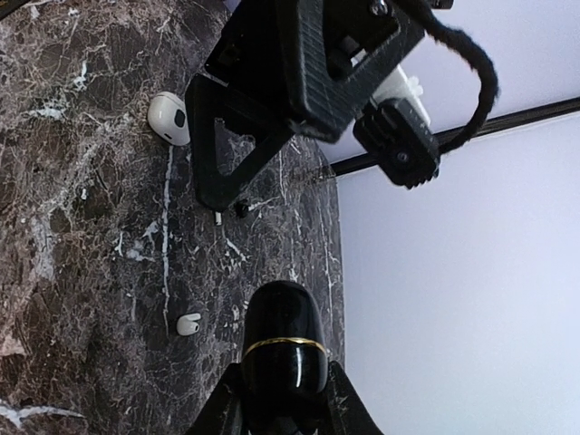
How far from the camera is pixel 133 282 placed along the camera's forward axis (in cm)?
21.0

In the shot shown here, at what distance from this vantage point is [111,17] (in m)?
0.23

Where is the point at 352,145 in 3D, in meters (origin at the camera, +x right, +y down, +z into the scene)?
(0.200, -0.203, 0.836)

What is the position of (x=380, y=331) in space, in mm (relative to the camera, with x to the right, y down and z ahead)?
(211, 240, 610)

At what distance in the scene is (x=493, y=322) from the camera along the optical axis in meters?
0.50

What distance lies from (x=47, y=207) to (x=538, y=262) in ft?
2.56

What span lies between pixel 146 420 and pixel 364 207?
715 mm

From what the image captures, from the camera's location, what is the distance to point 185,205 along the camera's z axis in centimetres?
28.5

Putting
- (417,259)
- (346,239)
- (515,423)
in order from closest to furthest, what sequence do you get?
1. (515,423)
2. (417,259)
3. (346,239)

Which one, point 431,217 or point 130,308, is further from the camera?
point 431,217

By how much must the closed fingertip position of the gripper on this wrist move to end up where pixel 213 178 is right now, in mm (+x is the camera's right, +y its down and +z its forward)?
(-31, -70, 43)

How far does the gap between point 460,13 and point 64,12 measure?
68.5cm

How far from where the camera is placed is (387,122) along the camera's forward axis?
0.531ft

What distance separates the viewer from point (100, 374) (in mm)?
162

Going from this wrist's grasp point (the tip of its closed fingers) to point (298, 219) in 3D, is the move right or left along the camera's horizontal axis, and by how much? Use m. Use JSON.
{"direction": "right", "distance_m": 0.029}

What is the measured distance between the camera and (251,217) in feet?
1.28

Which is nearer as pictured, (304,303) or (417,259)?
(304,303)

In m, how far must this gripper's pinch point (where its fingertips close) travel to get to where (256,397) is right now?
0.03

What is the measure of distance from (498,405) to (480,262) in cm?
30.4

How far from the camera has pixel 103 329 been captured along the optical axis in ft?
0.58

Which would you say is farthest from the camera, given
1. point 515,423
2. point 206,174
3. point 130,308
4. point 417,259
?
point 417,259

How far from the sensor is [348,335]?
0.64 metres

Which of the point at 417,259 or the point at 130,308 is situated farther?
the point at 417,259

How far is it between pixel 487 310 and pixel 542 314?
0.12 m

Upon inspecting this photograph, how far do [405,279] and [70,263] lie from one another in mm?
638

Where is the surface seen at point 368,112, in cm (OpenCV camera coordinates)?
(4.9, -5.9, 16.4)

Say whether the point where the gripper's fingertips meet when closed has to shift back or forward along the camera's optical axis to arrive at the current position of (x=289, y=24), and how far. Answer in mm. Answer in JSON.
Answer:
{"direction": "back", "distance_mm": 17}
